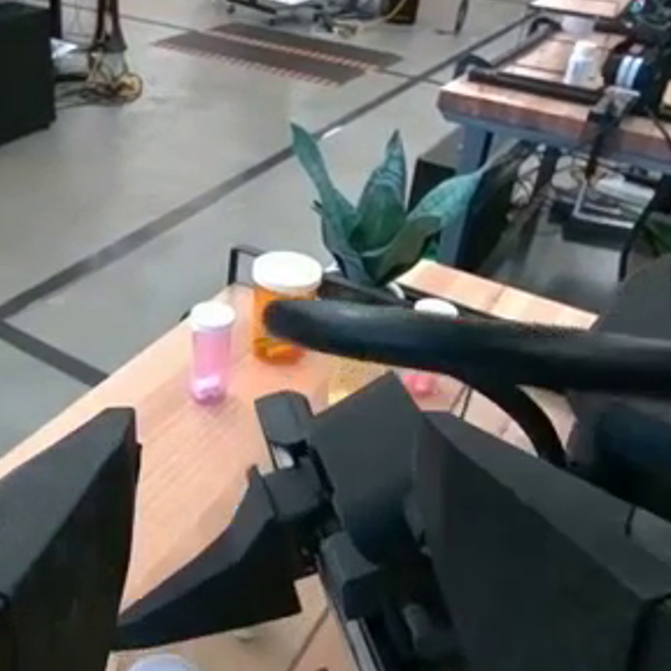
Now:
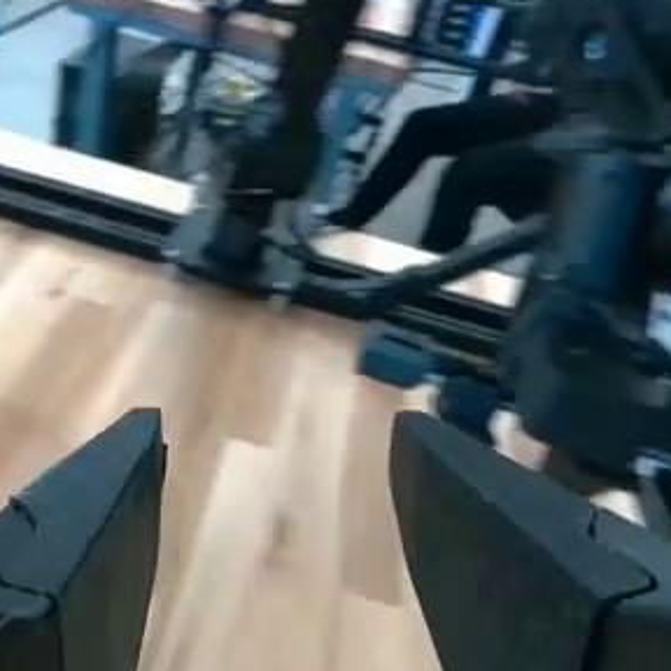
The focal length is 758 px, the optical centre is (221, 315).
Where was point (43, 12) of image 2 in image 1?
[384, 100]
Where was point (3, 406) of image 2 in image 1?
hidden
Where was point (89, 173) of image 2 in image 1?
[507, 302]
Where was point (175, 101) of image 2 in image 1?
[525, 192]
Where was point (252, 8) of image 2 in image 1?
[645, 112]
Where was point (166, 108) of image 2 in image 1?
[516, 200]
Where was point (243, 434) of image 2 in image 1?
out of view
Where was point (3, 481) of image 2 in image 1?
hidden
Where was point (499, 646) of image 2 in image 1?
on the gripper
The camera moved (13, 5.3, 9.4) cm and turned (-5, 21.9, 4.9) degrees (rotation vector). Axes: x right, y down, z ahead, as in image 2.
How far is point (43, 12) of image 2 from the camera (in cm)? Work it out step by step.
Same point in image 1: (384, 100)
Lens distortion: small
Without the rotation = (384, 100) rotated by (5, -21.9, -4.9) degrees = (69, 26)
Parallax in x = 69 - 43 = 26 px
Pixels from centre = 69 - 221 = -152 px
Depth = (focal length * move right - pixels from centre * move ahead) / parallax = (758 * 13 - (-152) * 9.4) / 26 = (9854 - (-1428.8)) / 26 = 11282.8 / 26 = 434.0 cm
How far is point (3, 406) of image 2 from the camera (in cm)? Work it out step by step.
Same point in image 1: hidden, so can't triangulate
Depth by eye ~ 54.3 cm
